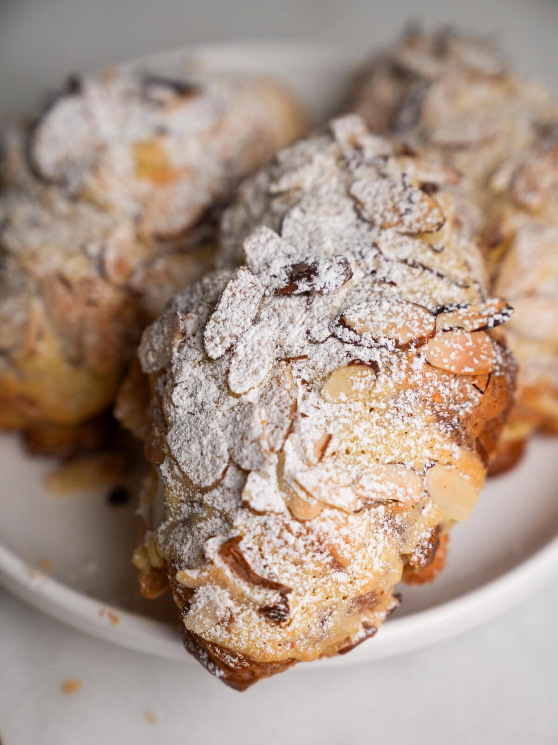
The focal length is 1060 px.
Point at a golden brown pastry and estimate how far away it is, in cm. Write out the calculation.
Location: (318, 406)
Endpoints: (237, 688), (389, 147)
Size in pixels = √((389 − 237)² + (688 − 147)²) = 562 px
Physical size ≈ 10.8 cm
Distance = focal length × physical size ÷ size in pixels = 1060 × 10.8 ÷ 562 = 20.4 cm
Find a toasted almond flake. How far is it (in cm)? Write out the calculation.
Location: (386, 324)
Endpoints: (334, 323), (435, 324)
Size in pixels = √((435 − 334)² + (324 − 323)²) = 101 px
Physical size ≈ 1.9 cm
Distance = focal length × physical size ÷ size in pixels = 1060 × 1.9 ÷ 101 = 19.9 cm
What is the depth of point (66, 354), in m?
0.254
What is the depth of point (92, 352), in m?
0.251
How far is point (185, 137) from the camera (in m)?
0.268
